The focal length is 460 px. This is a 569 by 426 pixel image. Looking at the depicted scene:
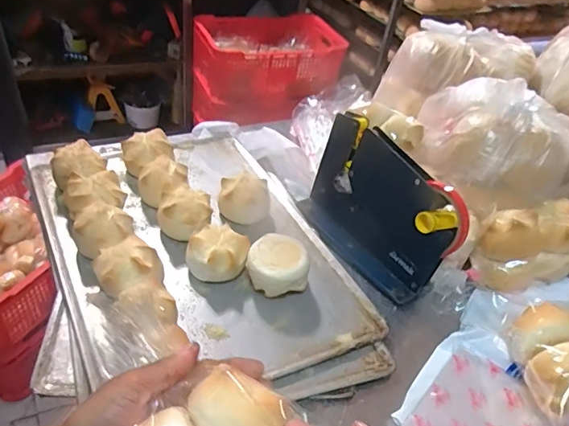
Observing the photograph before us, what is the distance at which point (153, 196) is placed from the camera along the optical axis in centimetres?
62.7

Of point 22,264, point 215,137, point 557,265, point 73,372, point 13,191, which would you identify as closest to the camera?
point 73,372

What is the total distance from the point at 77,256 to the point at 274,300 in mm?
246

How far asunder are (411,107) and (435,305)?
36.4 cm

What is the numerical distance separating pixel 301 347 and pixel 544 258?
325 mm

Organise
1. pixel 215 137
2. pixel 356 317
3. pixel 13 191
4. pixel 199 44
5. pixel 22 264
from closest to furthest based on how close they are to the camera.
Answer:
pixel 356 317, pixel 215 137, pixel 22 264, pixel 13 191, pixel 199 44

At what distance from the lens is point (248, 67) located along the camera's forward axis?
1.683 metres

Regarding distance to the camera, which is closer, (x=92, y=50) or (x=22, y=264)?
(x=22, y=264)

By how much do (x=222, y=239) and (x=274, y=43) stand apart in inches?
61.81

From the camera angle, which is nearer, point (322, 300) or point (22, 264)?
point (322, 300)

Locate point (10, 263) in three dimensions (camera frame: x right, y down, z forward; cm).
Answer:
(-67.4, 12.4, 108.0)

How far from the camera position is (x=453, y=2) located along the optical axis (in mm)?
1765

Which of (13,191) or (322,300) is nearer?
(322,300)

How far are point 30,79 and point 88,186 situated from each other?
138.4 cm

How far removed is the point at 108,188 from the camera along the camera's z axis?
59.4cm

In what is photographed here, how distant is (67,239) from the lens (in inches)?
22.48

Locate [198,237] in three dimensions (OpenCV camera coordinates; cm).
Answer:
(-10.6, 3.2, 55.9)

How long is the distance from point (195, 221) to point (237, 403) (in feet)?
1.103

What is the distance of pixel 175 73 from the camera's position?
6.482 feet

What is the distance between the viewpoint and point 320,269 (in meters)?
0.597

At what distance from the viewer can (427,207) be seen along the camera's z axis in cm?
55.7

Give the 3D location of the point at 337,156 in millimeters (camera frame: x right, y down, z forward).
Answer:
(69, -71, 650)

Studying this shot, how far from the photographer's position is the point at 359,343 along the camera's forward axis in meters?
0.517
